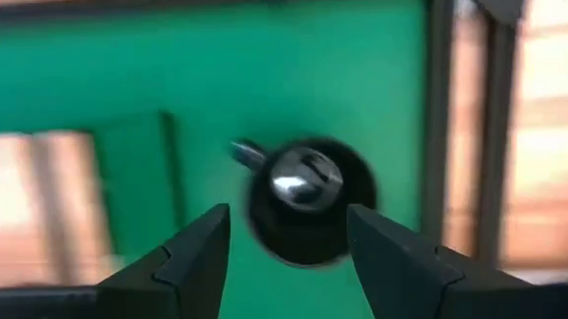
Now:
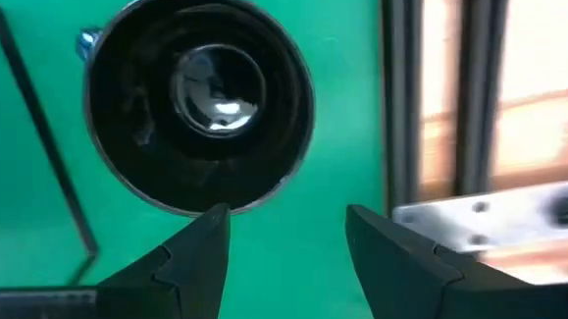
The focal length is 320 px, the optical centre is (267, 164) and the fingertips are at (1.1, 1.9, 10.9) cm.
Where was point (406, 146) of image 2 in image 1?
[438, 229]
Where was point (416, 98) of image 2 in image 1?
[446, 196]
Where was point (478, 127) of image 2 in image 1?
[492, 220]
